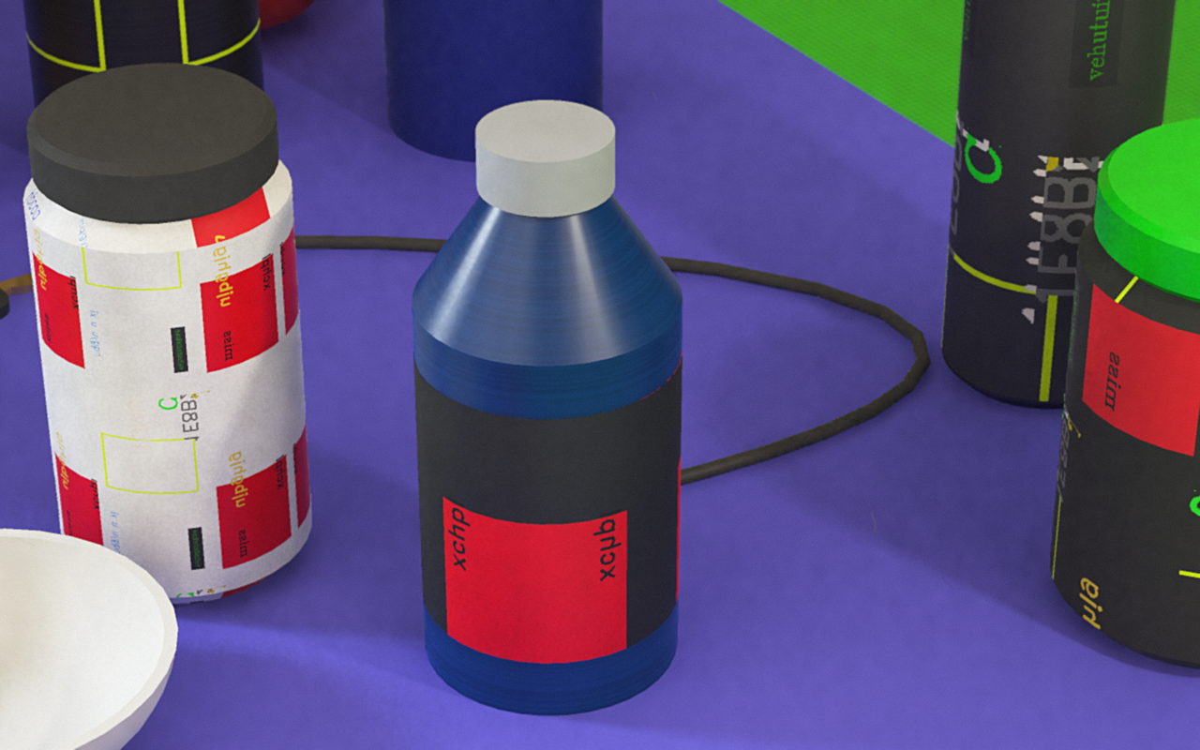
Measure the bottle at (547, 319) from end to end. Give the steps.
Real size ~ 14.1 cm
Edge pixels: (547, 100), (547, 715)
Apparent size = 715 - 100 = 615 px
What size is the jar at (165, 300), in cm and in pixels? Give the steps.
Real size ~ 12.8 cm
Edge pixels: (146, 63), (191, 602)
Apparent size = sqrt((191 - 146)**2 + (602 - 63)**2) = 541 px
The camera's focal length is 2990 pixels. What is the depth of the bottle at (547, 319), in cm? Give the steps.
Distance = focal length * real size / apparent size = 2990 * 14.1 / 615 = 68.6 cm
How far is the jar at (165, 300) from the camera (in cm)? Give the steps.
Distance = focal length * real size / apparent size = 2990 * 12.8 / 541 = 70.7 cm
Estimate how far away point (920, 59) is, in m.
2.993
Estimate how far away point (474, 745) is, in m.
0.676
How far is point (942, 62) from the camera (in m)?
2.987
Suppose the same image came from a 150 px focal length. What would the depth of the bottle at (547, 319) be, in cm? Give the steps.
Distance = focal length * real size / apparent size = 150 * 14.1 / 615 = 3.4 cm
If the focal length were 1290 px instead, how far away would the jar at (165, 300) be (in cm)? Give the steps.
Distance = focal length * real size / apparent size = 1290 * 12.8 / 541 = 30.5 cm
